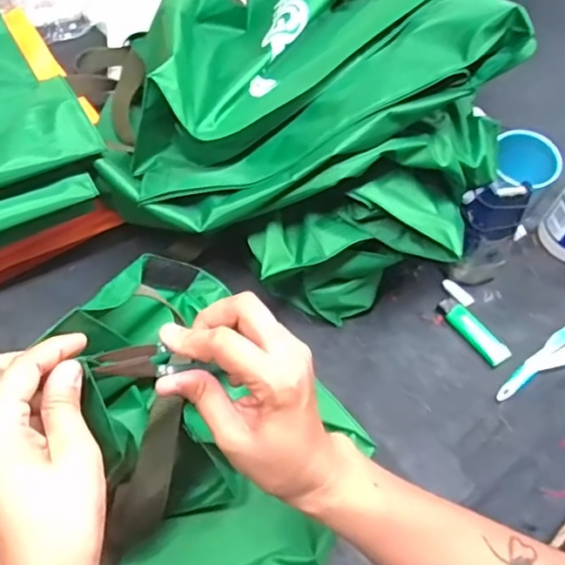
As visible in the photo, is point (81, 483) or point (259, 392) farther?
point (259, 392)

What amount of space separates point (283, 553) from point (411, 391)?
0.196 m

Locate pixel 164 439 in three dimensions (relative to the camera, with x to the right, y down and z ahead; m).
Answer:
(-0.083, 0.108, 0.393)

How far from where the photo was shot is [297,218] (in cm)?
52.7

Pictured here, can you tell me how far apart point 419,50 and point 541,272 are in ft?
1.016

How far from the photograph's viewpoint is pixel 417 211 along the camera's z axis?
0.502 meters

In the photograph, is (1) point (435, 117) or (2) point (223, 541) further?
(1) point (435, 117)

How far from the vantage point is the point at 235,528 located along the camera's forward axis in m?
0.444

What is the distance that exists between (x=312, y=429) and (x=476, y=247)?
1.134 ft

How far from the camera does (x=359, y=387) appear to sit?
543 millimetres

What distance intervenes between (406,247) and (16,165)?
344mm

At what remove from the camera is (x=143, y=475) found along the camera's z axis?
0.392 m

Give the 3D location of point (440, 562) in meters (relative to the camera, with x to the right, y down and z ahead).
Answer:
(0.088, 0.158, 0.336)

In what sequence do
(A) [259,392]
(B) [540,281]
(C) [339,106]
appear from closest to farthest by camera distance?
(A) [259,392] < (C) [339,106] < (B) [540,281]

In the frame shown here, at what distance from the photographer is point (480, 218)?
573 mm

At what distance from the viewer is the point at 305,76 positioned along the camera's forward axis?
0.549 metres

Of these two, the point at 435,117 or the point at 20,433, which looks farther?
the point at 435,117

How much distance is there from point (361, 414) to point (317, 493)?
207 millimetres

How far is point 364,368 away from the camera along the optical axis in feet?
1.827

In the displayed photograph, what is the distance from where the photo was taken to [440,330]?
595 mm

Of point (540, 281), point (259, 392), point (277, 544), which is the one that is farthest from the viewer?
point (540, 281)

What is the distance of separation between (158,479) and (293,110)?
0.332 meters

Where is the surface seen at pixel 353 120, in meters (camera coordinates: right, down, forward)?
(0.057, -0.133, 0.466)
